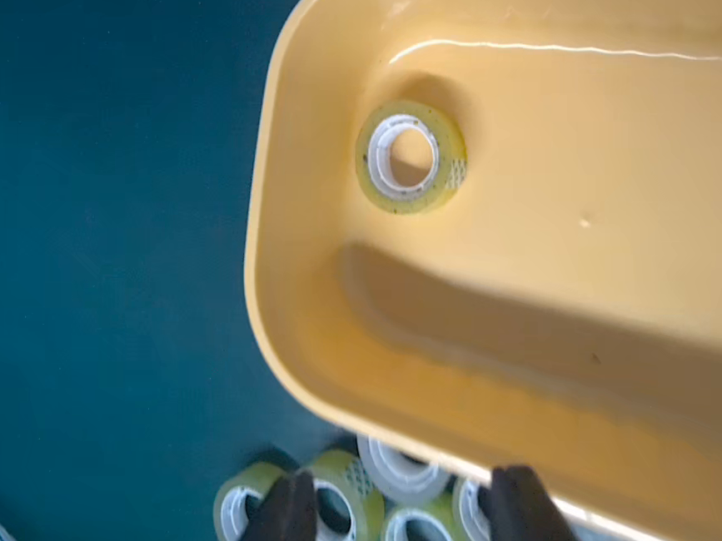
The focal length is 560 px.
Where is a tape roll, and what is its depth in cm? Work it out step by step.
Location: (400, 119)
Edge pixels: (356, 157), (465, 157)
Span in the image = 465 - 356 = 109 px
True span: about 4.6 cm
Depth = focal length * true span / span in the image = 560 * 4.6 / 109 = 23.6 cm
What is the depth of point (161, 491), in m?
0.328
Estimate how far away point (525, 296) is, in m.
0.237
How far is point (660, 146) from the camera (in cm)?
21.4
